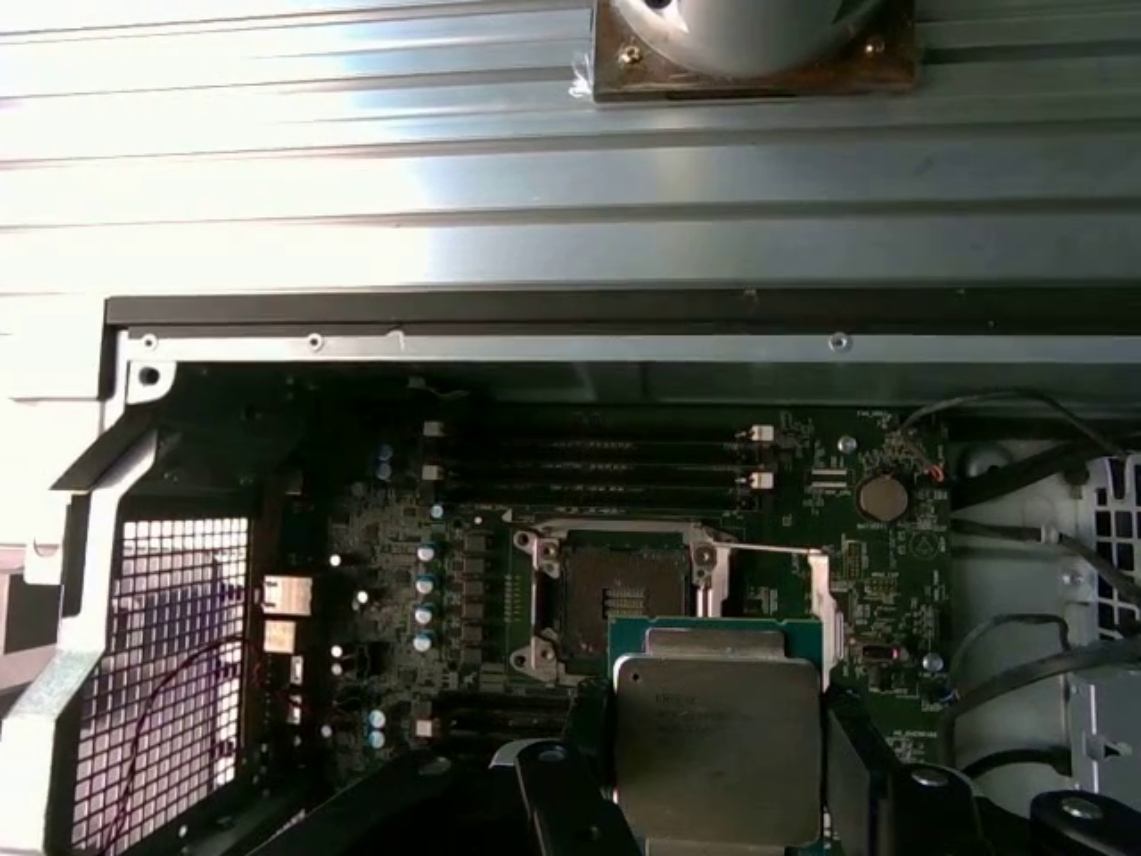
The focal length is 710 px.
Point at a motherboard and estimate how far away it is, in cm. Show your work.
Location: (496, 534)
Endpoints: (340, 595), (949, 574)
Size in pixels = √((949 − 340)² + (595 − 574)²) = 609 px
Real size ≈ 27.5 cm
Depth = focal length × real size / size in pixels = 710 × 27.5 / 609 = 32.1 cm
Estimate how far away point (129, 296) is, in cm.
19.8
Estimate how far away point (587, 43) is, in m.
0.36
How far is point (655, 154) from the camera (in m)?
0.35
